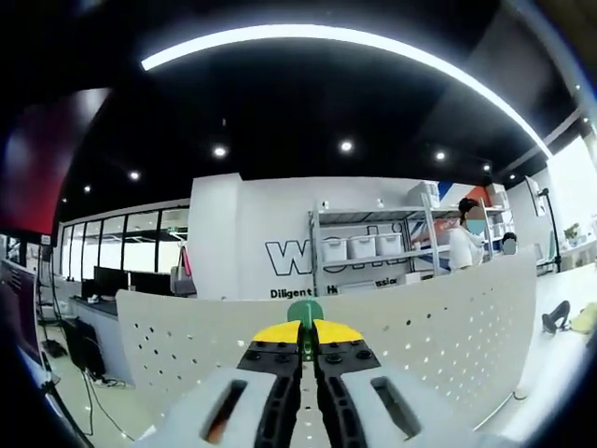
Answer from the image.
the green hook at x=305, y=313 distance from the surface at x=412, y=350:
0.13m
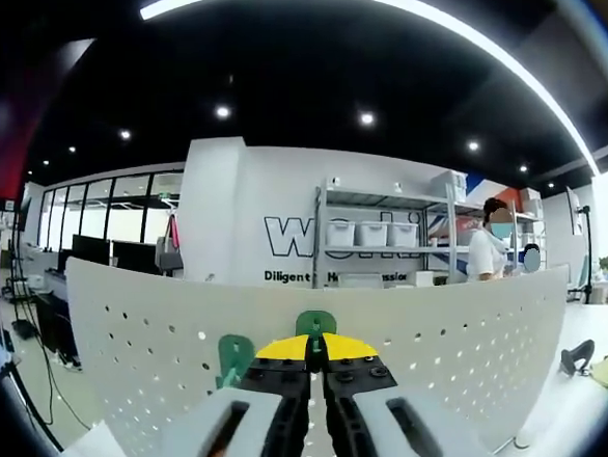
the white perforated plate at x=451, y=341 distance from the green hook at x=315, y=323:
0.12m
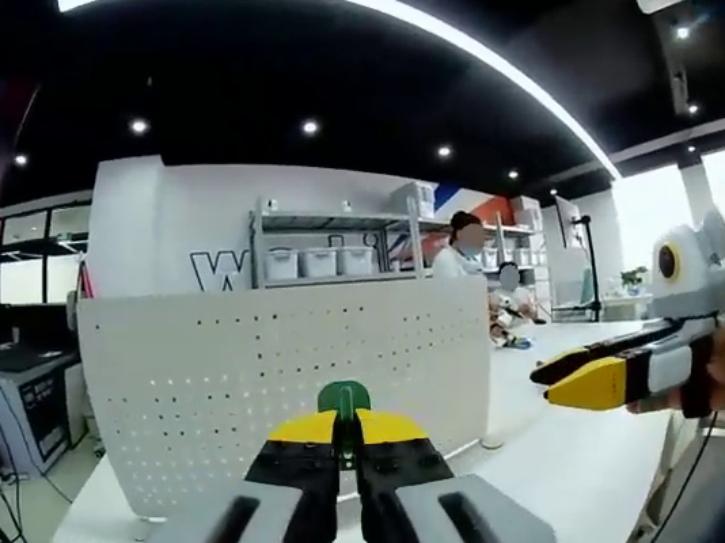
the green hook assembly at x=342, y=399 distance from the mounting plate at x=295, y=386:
0.29m
